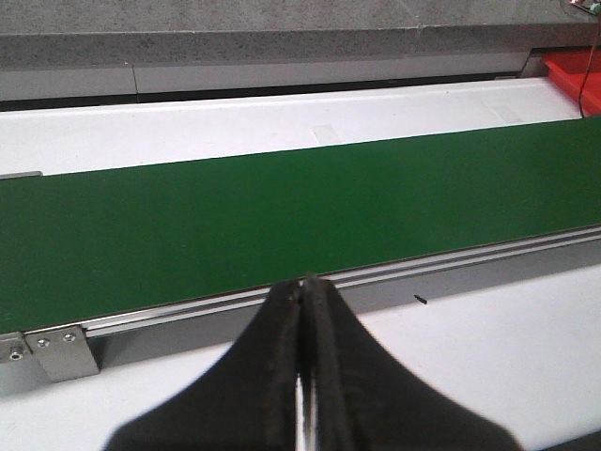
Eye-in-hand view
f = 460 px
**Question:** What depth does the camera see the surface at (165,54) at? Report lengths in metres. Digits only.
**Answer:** 0.555

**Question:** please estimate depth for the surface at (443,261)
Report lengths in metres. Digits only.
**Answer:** 0.384

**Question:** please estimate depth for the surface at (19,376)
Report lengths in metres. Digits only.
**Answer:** 0.344

